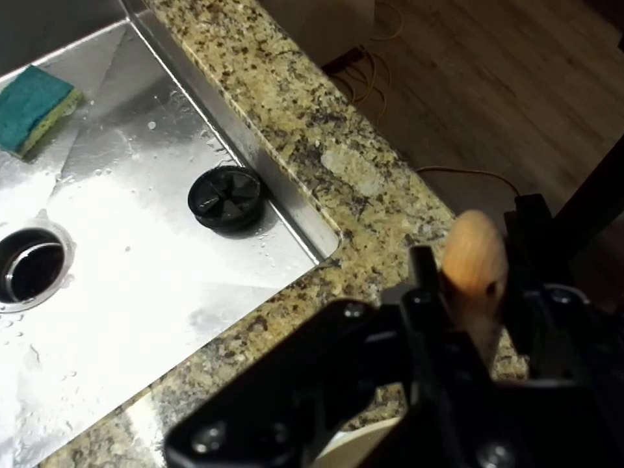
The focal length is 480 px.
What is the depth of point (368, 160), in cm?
42.6
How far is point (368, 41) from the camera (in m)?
1.596
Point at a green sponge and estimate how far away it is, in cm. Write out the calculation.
Position in the image: (36, 98)
Opposite edges: (3, 89), (45, 131)
Apparent size = sqrt((45 - 3)^2 + (131 - 89)^2) = 59 px
Actual size: about 7.8 cm
Distance = focal length * actual size / apparent size = 480 * 7.8 / 59 = 63.5 cm
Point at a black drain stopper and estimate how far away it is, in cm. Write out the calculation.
Position in the image: (224, 194)
Opposite edges: (188, 202), (261, 196)
Apparent size = sqrt((261 - 188)^2 + (202 - 196)^2) = 73 px
Actual size: about 8.4 cm
Distance = focal length * actual size / apparent size = 480 * 8.4 / 73 = 55.2 cm
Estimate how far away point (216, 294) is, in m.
0.541
